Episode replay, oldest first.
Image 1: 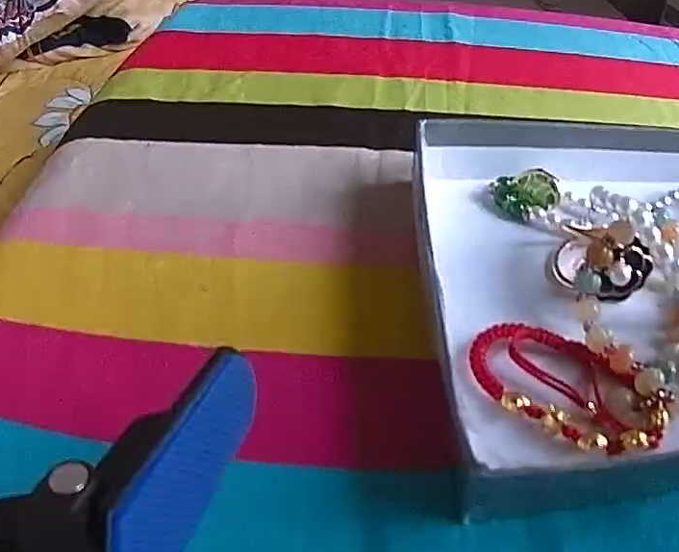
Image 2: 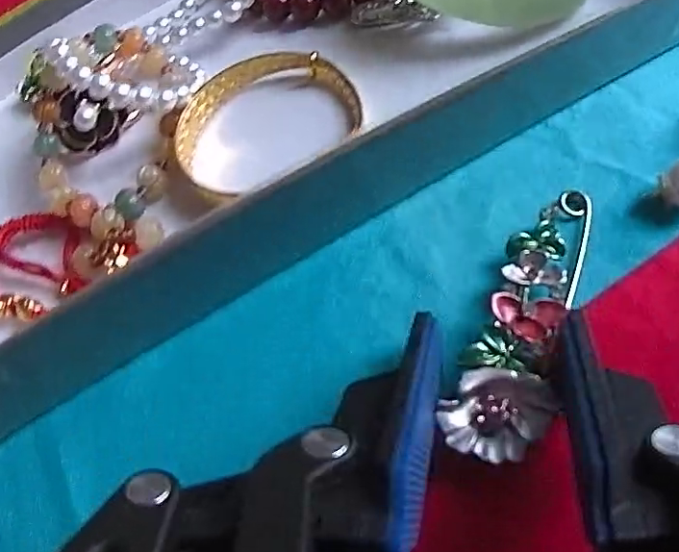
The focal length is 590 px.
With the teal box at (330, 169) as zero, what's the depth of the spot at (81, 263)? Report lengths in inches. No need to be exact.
1 in
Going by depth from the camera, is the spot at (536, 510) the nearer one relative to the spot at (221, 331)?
yes
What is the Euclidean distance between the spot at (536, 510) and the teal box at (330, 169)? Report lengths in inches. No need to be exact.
3 in
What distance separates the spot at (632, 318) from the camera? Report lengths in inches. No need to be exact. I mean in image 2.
5 in
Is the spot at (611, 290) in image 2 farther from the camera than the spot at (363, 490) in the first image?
no
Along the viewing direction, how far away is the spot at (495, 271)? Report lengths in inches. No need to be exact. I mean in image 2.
6 in
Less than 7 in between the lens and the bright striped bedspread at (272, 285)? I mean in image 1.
no
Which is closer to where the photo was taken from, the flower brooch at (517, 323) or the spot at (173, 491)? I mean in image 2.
the spot at (173, 491)
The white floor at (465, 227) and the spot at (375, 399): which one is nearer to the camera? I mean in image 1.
the spot at (375, 399)
